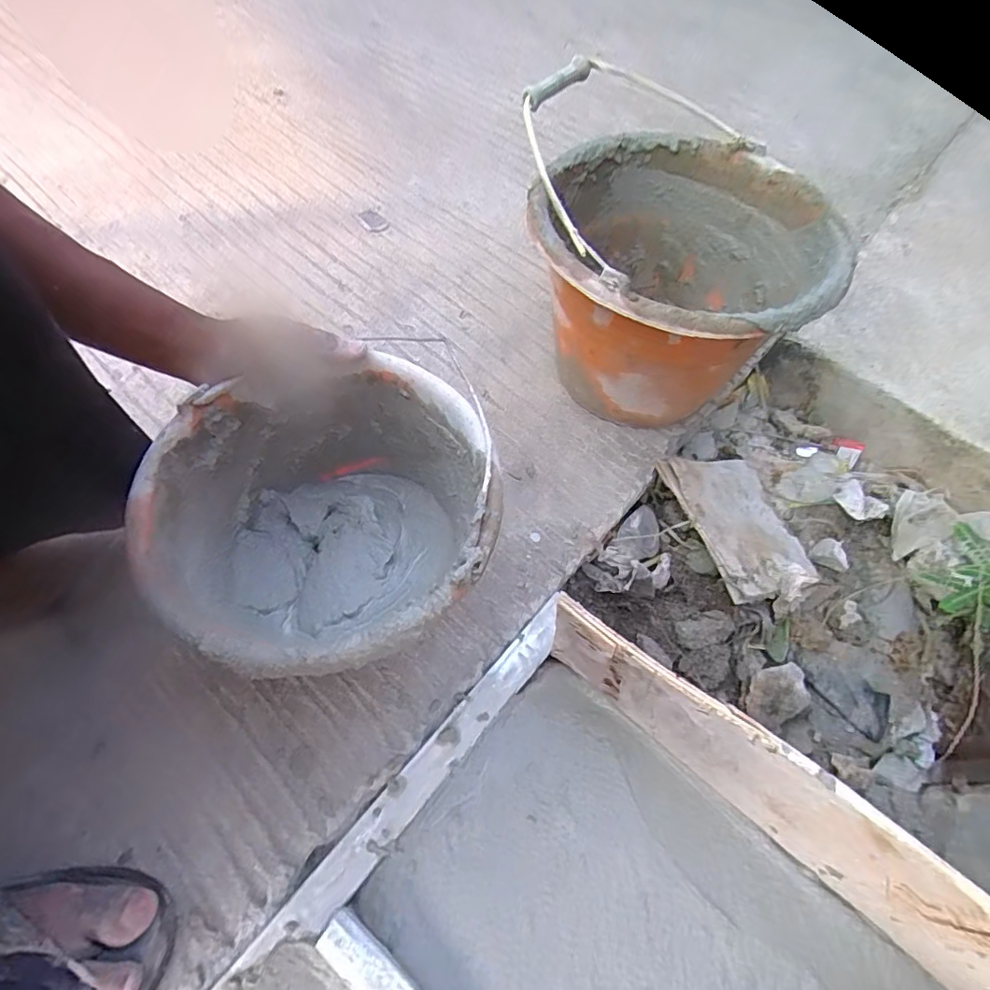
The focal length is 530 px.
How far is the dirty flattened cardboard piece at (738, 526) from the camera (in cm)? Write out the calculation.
Edges: (686, 458), (779, 615)
Actual size ≈ 19.6 cm
Apparent size = √((779 − 686)² + (615 − 458)²) = 182 px
Distance from the camera = focal length × actual size / apparent size = 530 × 19.6 / 182 = 57.1 cm
